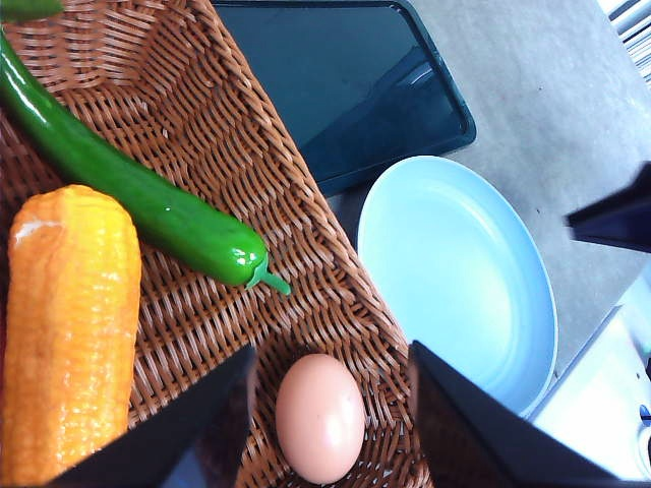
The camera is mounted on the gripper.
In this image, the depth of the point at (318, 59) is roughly 37 cm.
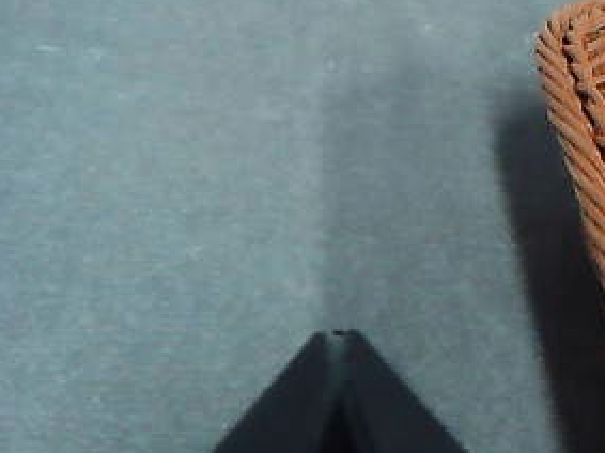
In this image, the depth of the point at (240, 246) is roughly 30 cm.
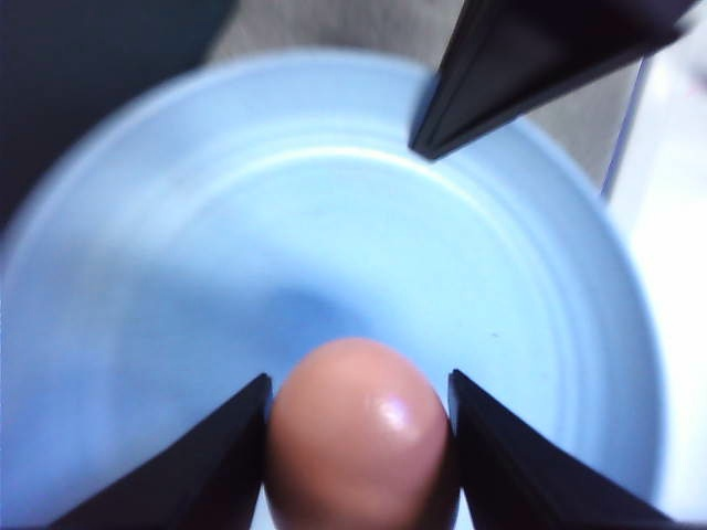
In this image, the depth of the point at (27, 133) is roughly 22 cm.
